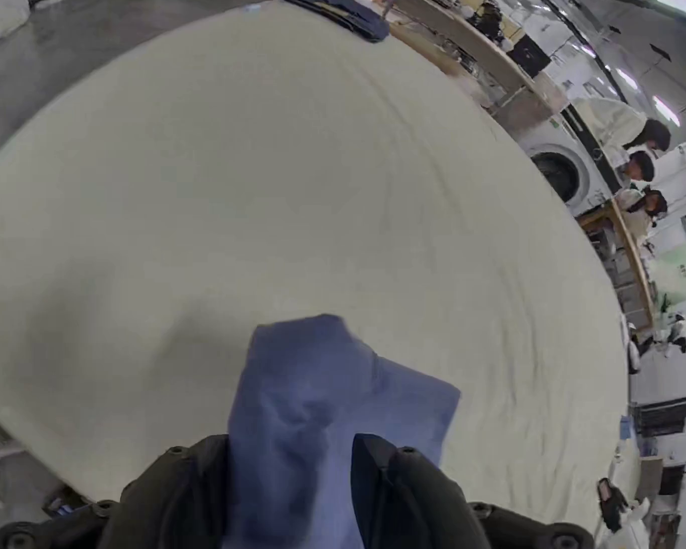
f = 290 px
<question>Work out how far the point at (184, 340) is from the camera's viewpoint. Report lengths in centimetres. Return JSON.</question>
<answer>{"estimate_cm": 18.4}</answer>
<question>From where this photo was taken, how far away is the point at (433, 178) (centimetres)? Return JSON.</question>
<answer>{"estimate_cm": 40.8}</answer>
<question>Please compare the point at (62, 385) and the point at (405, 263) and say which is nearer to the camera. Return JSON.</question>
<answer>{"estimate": "point at (62, 385)"}</answer>
